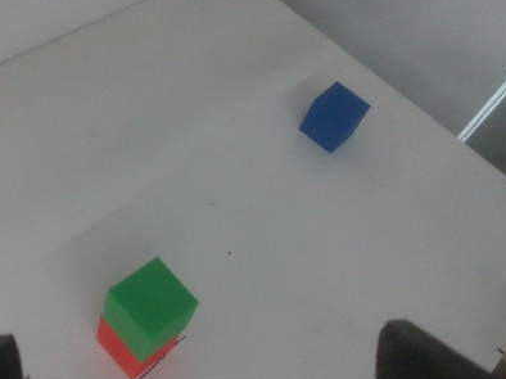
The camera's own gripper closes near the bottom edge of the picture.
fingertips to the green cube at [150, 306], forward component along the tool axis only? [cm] 28.3 cm
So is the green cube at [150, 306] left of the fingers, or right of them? left
